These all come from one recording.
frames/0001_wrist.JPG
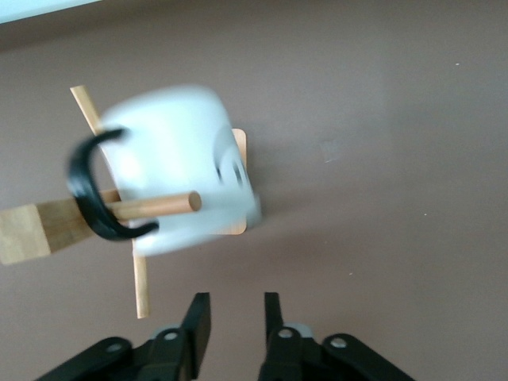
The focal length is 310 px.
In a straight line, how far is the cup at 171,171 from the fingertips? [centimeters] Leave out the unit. 8.4
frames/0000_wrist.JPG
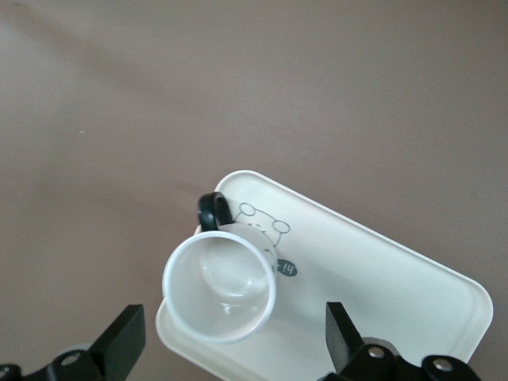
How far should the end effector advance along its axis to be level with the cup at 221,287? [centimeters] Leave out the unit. 17.5
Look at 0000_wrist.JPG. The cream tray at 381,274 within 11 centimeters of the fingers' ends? no
